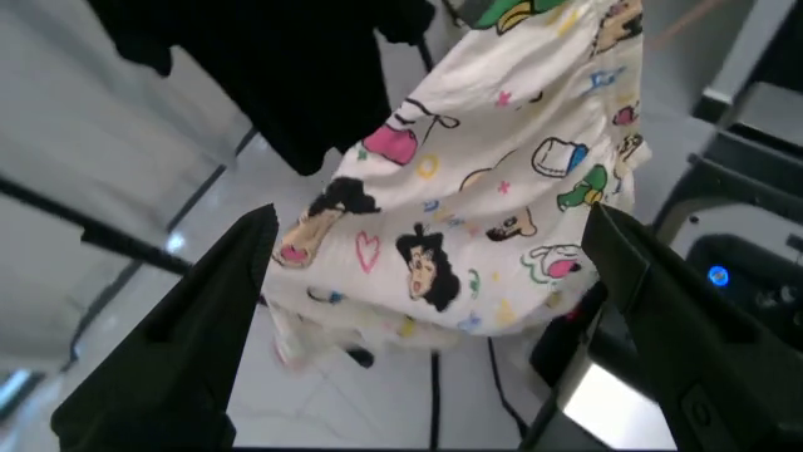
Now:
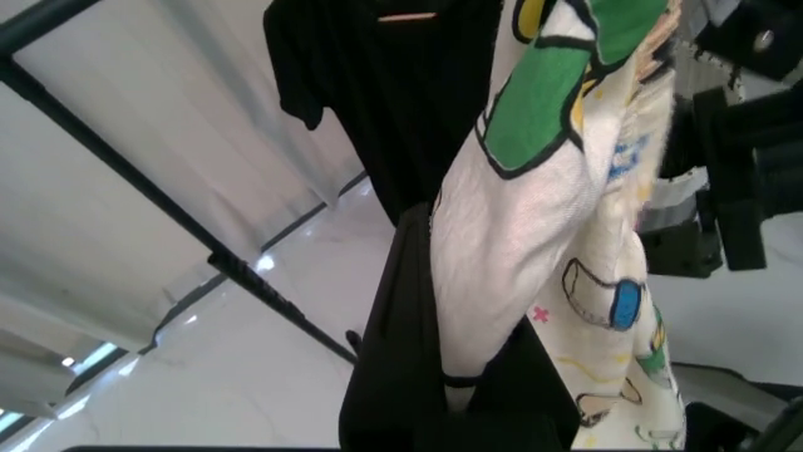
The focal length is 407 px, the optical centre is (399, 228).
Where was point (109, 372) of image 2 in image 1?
[33, 400]
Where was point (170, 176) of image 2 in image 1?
[27, 171]
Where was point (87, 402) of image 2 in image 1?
[15, 439]
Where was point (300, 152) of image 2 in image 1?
[178, 115]
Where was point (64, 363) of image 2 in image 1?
out of view
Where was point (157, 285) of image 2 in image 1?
[58, 295]
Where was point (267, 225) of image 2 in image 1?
[166, 202]
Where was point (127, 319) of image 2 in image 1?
[32, 340]
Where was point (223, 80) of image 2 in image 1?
[55, 46]
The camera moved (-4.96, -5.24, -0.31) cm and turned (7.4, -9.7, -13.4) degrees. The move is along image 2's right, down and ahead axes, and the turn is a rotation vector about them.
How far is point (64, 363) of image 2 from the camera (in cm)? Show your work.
In image 1: out of view, so can't triangulate
Depth ~ 152.5 cm
